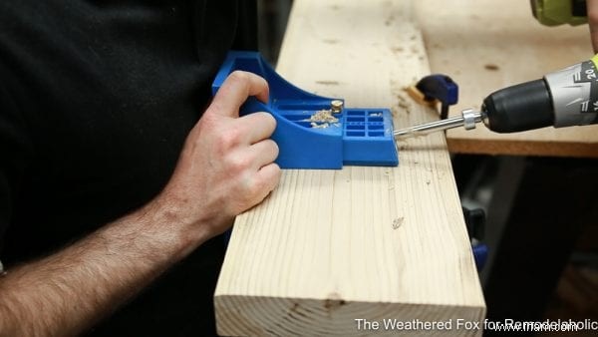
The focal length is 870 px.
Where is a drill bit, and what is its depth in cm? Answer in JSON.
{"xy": [443, 125], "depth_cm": 69.0}
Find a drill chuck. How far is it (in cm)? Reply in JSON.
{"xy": [519, 108], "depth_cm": 64.8}
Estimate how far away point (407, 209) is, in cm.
61.7
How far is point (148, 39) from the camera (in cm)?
67.0
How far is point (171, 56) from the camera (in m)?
0.689
